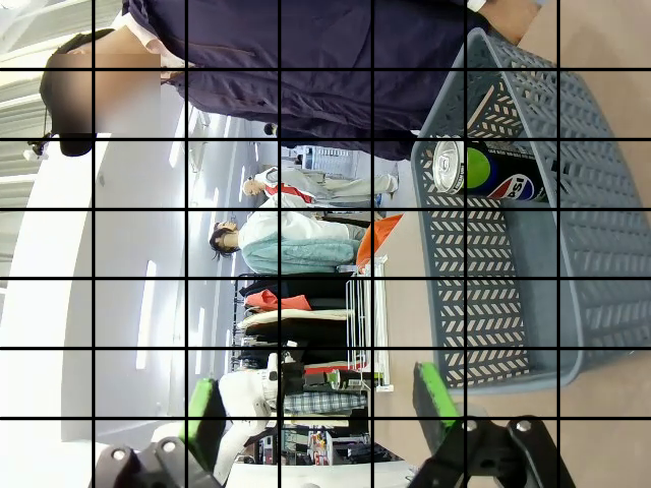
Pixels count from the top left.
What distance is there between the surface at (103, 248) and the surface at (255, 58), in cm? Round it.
230 centimetres

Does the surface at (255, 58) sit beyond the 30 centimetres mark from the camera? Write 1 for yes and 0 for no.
1

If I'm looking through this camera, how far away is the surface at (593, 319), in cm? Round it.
19 centimetres

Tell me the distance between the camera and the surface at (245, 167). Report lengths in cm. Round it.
510 centimetres

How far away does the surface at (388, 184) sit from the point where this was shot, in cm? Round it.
294 centimetres

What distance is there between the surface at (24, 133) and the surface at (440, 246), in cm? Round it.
353 centimetres

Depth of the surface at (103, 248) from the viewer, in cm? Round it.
228 centimetres

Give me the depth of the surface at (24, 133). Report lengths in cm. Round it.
233 centimetres

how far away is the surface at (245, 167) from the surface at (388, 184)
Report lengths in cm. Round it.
280 centimetres

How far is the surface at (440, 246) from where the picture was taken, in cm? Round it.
41 centimetres

